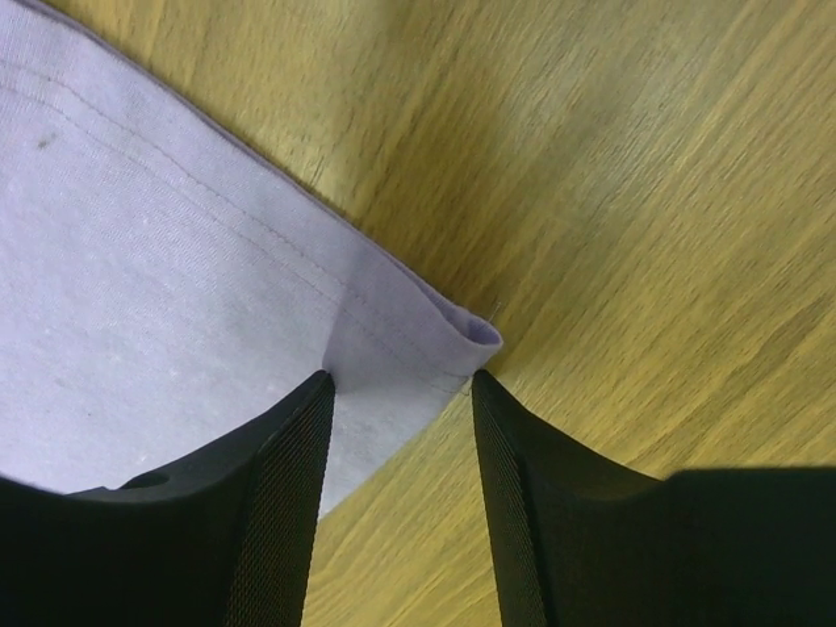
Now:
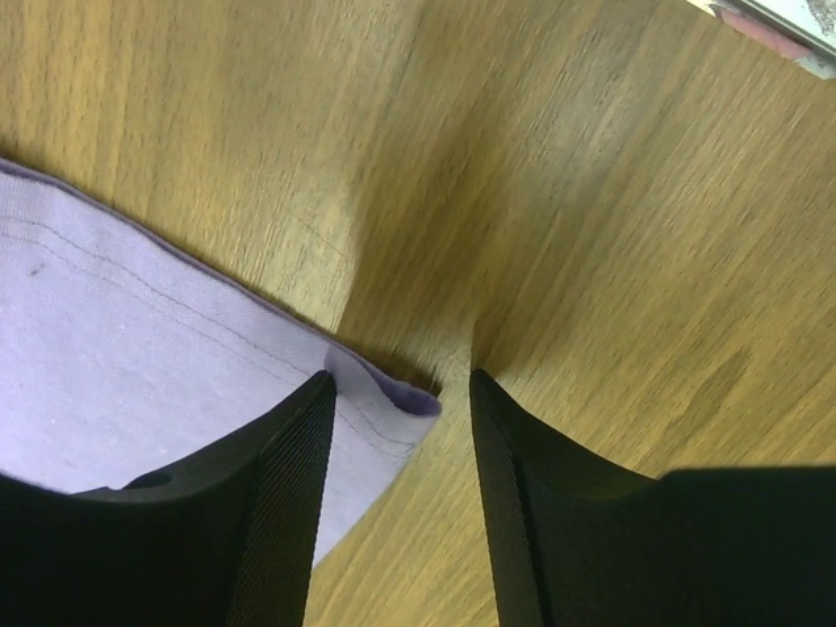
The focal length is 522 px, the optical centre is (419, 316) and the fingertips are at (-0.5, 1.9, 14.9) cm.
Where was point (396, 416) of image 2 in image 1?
[454, 342]
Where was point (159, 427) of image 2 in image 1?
[174, 345]
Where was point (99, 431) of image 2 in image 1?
[101, 347]
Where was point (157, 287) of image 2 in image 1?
[194, 173]
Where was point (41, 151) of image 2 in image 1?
out of view
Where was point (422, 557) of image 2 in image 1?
[446, 505]
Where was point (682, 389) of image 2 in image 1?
[754, 335]
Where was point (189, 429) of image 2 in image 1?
[209, 348]
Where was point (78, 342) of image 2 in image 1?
[88, 236]
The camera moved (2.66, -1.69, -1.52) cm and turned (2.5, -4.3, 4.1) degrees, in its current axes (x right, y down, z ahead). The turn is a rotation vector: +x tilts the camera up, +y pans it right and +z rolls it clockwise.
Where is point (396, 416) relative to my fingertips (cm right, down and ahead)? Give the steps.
Match in image 1: (454, 342)
Lens distortion: small
With the camera's turn undone = (454, 342) rotated by (-2.5, 4.3, -4.1) degrees = (496, 361)
Shift in x = 496 - 396 = 100 px
Pixels from centre = 496 - 419 = 77 px
Depth = (focal length · move right - pixels from centre · move ahead) / shift = (522 · 2.66 - 77 · (-1.52)) / 100 = (1388.52 - (-117.04)) / 100 = 1505.56 / 100 = 15.1 cm
Right of the camera = (x - centre x) · depth / focal length = (396 - 419) · 15.1 / 522 = -0.7 cm
Down from the camera = (y - centre y) · depth / focal length = (416 - 316) · 15.1 / 522 = 2.9 cm
Offset = (right, down, depth) - fingertips = (-0.7, 2.9, 15.1) - (-0.5, 1.9, 14.9) = (-0.2, 1.0, 0.2) cm
Between the fingers? yes
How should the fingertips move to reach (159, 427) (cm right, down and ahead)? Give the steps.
Match in image 1: (174, 345)
Lens distortion: small
With the camera's turn undone = (174, 345) rotated by (-2.5, 4.3, -4.1) degrees = (223, 382)
Shift in x = 223 - 159 = 64 px
Pixels from centre = 223 - 419 = -196 px
Depth = (focal length · move right - pixels from centre · move ahead) / shift = (522 · 2.66 - (-196) · (-1.52)) / 64 = (1388.52 - 297.92) / 64 = 1090.6 / 64 = 17.0 cm
Right of the camera ≈ -8.6 cm
Down from the camera ≈ 3.7 cm
Offset = (right, down, depth) - fingertips = (-8.6, 3.7, 17.0) - (-0.5, 1.9, 14.9) = (-8.1, 1.8, 2.1) cm
Between the fingers? no
